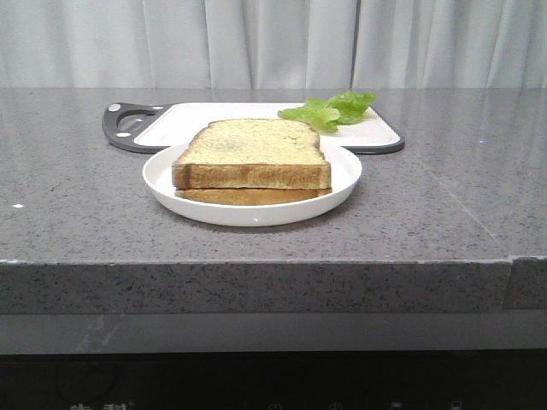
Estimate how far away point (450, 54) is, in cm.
84.5
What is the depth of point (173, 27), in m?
0.799
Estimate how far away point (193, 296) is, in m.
0.268
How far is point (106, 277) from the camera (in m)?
0.262
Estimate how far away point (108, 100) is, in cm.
86.6
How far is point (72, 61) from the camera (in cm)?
84.2
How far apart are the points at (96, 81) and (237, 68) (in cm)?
28.9
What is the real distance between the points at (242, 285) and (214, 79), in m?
0.653
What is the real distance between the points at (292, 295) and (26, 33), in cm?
82.9
